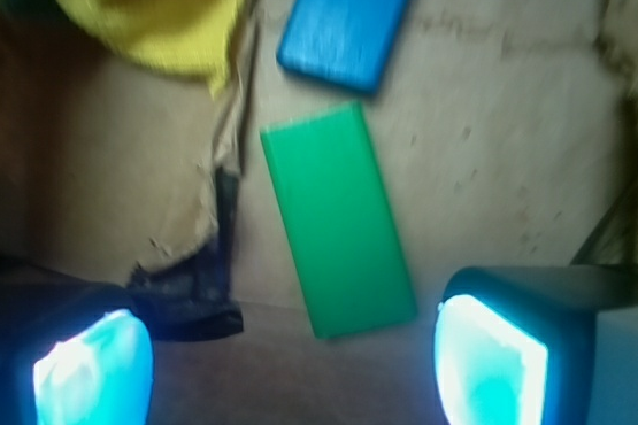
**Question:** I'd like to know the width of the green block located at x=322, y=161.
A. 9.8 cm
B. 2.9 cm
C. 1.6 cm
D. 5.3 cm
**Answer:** B.

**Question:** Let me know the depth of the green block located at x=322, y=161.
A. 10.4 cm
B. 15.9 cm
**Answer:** A.

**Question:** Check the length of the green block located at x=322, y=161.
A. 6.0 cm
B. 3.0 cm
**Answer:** A.

